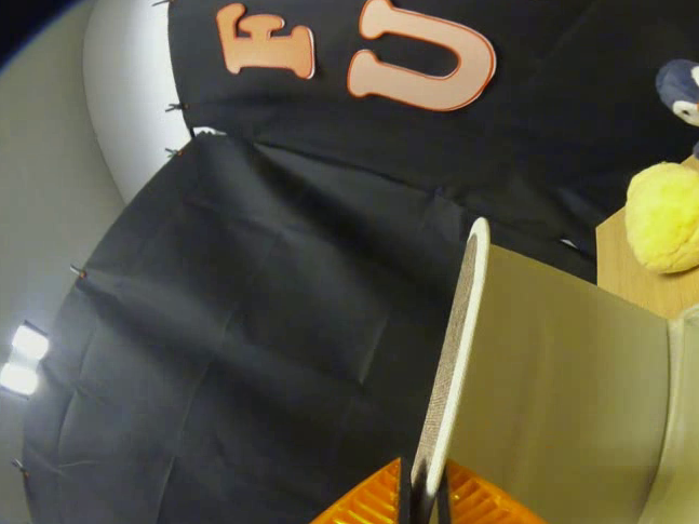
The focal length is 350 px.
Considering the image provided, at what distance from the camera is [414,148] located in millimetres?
870

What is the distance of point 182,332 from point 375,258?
521mm

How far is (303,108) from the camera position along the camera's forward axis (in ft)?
2.833

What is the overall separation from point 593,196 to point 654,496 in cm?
85.9

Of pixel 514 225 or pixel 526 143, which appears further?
pixel 514 225

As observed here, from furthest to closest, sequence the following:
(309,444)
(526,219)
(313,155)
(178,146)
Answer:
(178,146)
(313,155)
(526,219)
(309,444)

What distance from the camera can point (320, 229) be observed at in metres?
0.907

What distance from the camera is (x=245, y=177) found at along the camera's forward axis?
0.978 m

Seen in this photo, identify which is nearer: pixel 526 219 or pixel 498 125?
pixel 498 125

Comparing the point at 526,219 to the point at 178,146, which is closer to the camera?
the point at 526,219

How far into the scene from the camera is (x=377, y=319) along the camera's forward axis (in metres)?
0.807

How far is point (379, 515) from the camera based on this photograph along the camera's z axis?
8.3 centimetres

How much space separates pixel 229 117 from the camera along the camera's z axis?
0.983 meters

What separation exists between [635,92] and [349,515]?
2.548 feet

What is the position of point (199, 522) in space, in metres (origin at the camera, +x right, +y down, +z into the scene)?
(-0.409, 0.661, 0.562)

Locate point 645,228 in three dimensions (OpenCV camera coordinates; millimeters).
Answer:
(375, -70, 344)

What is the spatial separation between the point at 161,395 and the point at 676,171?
3.590 ft

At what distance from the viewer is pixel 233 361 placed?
0.752 m

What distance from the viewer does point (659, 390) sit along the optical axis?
0.513 feet

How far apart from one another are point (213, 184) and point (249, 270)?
35.5cm

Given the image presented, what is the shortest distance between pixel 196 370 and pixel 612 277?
3.006 ft

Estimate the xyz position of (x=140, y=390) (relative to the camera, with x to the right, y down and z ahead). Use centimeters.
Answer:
(-53.5, 32.4, 71.4)

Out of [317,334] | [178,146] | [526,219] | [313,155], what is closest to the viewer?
[317,334]
